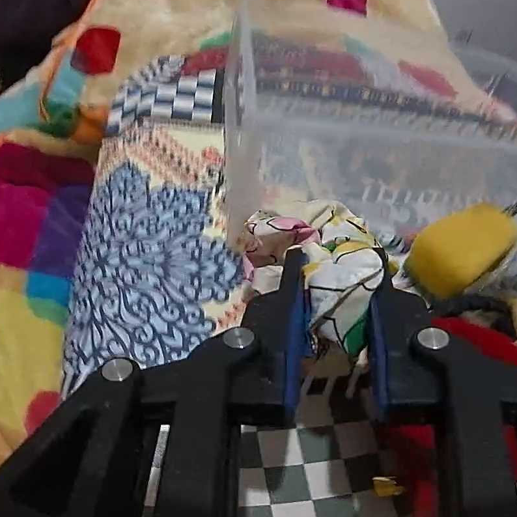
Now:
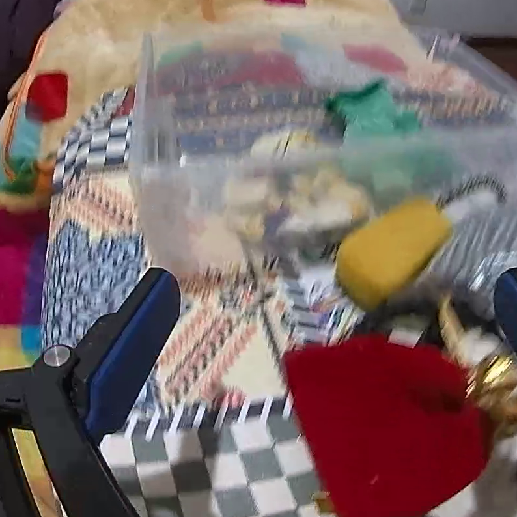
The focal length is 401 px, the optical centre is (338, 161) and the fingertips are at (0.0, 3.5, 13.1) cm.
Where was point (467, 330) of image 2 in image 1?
out of view
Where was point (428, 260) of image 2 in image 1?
[502, 257]
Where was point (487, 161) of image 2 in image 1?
out of view
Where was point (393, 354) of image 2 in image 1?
[480, 334]
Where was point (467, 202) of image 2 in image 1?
out of view
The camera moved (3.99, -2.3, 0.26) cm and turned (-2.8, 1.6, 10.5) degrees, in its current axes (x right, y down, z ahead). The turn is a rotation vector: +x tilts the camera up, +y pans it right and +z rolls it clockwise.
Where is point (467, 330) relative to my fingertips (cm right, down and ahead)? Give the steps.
Same point in image 1: out of view, so can't triangulate
Depth by eye: about 16.1 cm
Right of the camera: about 5.7 cm
Down from the camera: about 7.6 cm
Offset = (right, down, depth) - fingertips = (5.7, 7.6, 16.1) - (0.0, 3.5, 13.1) = (5.7, 4.1, 3.0) cm
Between the fingers? no
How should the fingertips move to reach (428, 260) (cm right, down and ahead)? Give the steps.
Same point in image 1: (502, 257)
Lens distortion: too large to triangulate
Depth by eye: about 18.9 cm
Right of the camera: about 4.4 cm
Down from the camera: about 4.9 cm
Offset = (right, down, depth) - fingertips = (4.4, 4.9, 18.9) - (0.0, 3.5, 13.1) = (4.4, 1.4, 5.8) cm
Between the fingers? no
